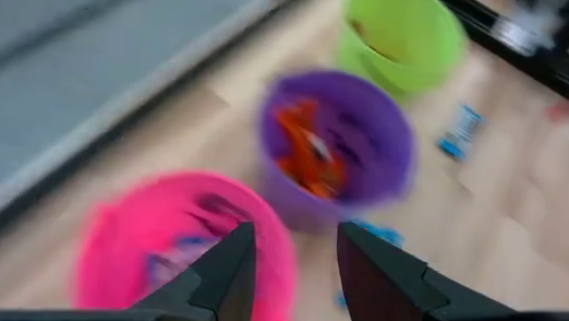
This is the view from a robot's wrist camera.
Camera distance of the spot at 322,110?
Answer: It's about 38.8 centimeters away.
what depth is the spot at 527,256 at
Answer: Close to 43.2 centimeters.
Next: the spot at 3,299 or the spot at 189,275, which is closer to the camera?
Answer: Should be the spot at 189,275.
Estimate depth: the spot at 159,60.
Answer: 152.2 centimeters.
How much distance separates the camera from the spot at 95,234?
Answer: Approximately 23.2 centimeters.
